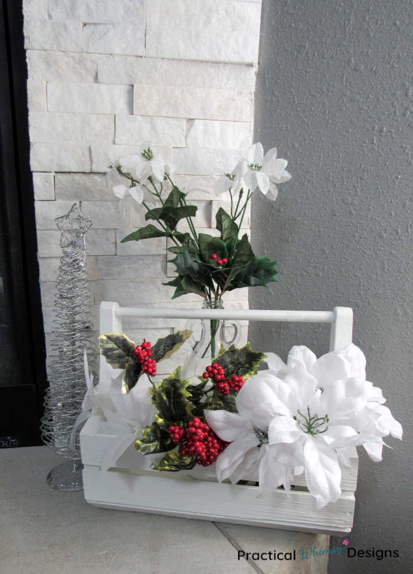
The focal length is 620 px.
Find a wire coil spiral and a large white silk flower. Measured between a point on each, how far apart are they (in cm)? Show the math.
Wire coil spiral: at (70, 338), depth ≈ 78.6 cm
Large white silk flower: at (302, 420), depth ≈ 63.2 cm
Difference in the image plane ≈ 27.8 cm
Depth difference = 78.6 − 63.2 = 15.4 cm
Straight-line distance = √(difference in the image plane² + depth difference²) = √(27.8² + 15.4²) = 31.8 cm
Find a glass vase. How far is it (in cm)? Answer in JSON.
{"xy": [209, 340], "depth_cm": 77.8}
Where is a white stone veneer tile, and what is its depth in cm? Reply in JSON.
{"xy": [193, 103], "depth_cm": 82.7}
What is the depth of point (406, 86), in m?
0.793
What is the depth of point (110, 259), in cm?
86.2
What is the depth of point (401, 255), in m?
0.834
